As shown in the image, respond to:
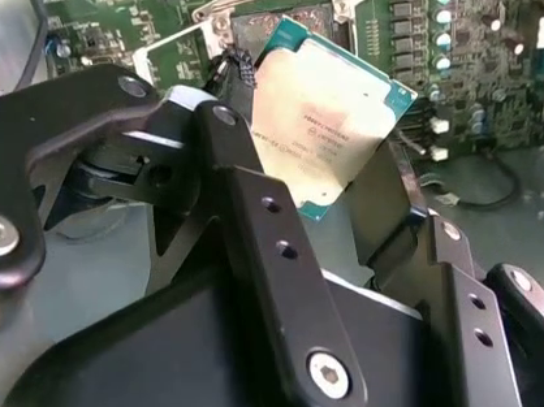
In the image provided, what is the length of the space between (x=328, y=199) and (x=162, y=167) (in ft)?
0.23

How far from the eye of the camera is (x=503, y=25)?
29.5 cm

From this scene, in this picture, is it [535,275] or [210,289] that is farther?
[535,275]

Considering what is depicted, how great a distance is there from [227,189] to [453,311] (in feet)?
0.15

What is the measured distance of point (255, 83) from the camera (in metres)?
0.14

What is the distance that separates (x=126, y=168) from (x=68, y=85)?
0.02 m

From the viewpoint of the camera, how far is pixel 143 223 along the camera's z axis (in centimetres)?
34.6

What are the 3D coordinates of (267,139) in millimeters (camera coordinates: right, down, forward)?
(-1, -19, 153)

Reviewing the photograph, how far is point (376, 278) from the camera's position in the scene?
0.13m

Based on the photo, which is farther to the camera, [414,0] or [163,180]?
[414,0]

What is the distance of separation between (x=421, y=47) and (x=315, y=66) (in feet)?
0.62

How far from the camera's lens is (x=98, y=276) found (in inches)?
11.96

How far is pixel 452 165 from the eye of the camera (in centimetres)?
34.3

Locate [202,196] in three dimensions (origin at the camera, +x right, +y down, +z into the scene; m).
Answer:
(-0.013, -0.001, 0.099)

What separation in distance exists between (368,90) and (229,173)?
0.07m

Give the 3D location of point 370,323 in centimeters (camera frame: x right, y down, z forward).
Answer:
(1.7, 2.0, 8.9)

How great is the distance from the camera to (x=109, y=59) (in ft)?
1.02

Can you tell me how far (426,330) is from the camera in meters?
0.10

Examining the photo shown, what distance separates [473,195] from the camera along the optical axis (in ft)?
1.03

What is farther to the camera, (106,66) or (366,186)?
(366,186)

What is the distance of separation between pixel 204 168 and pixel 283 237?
2.5 cm

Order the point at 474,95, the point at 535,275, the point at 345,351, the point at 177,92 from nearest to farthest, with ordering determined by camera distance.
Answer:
1. the point at 345,351
2. the point at 177,92
3. the point at 535,275
4. the point at 474,95

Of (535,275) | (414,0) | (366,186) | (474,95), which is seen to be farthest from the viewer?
(474,95)
